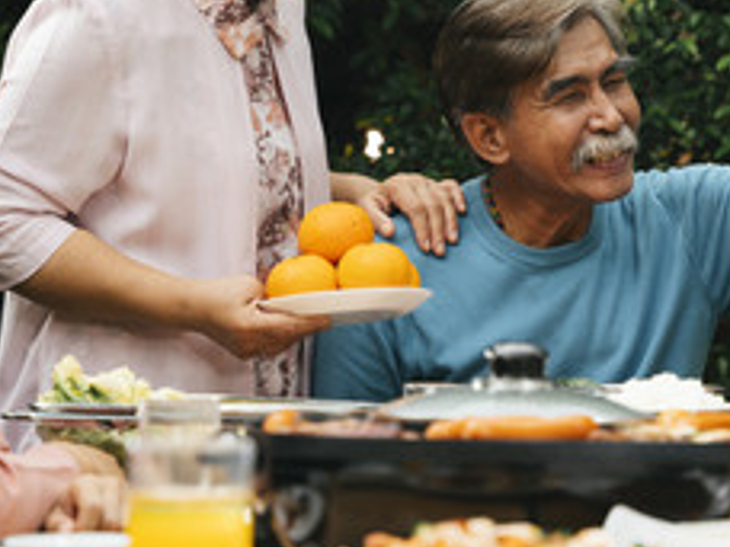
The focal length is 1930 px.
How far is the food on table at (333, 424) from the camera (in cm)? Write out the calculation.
Endpoints: (262, 421), (403, 428)
Real span: about 13.5 cm
Span in the image = sqrt((403 - 262)^2 + (428 - 421)^2) = 141 px
Depth = focal length * real span / span in the image = 1930 * 13.5 / 141 = 184.8 cm
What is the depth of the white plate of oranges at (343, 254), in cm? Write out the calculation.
Endpoints: (263, 292), (427, 292)
Real span: about 23.0 cm
Span in the image = 427 - 263 = 164 px
Depth = focal length * real span / span in the image = 1930 * 23.0 / 164 = 270.7 cm
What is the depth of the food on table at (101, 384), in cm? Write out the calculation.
Endpoints: (43, 392), (179, 395)
Real span: about 18.3 cm
Span in the image = sqrt((179 - 43)^2 + (395 - 392)^2) = 136 px
Depth = focal length * real span / span in the image = 1930 * 18.3 / 136 = 259.7 cm
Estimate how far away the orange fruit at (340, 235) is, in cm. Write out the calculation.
Endpoints: (297, 232), (375, 231)
Real span: about 11.3 cm
Span in the image = sqrt((375 - 297)^2 + (232 - 231)^2) = 78 px
Depth = focal length * real span / span in the image = 1930 * 11.3 / 78 = 279.6 cm
